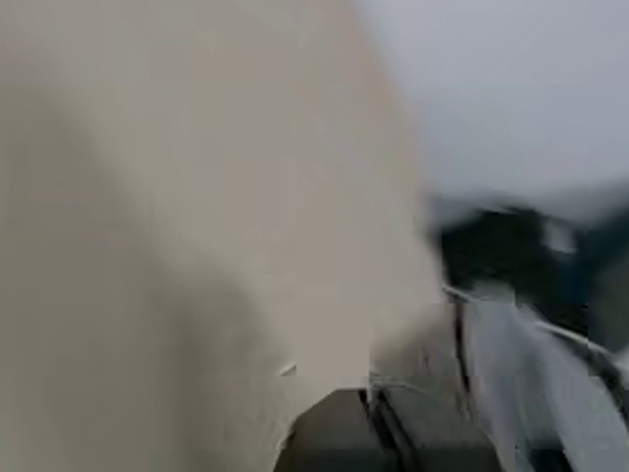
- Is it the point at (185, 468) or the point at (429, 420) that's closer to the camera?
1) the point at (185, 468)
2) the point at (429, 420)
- 2
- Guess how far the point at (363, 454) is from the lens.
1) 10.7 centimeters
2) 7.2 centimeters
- 2
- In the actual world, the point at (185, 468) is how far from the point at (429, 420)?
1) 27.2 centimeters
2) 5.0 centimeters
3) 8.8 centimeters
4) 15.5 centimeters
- 4
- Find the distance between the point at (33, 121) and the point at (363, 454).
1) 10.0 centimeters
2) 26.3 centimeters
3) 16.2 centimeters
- 3
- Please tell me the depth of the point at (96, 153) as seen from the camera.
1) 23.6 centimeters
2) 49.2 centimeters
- 1
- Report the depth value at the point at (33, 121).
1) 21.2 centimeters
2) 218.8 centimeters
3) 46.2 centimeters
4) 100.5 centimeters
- 1
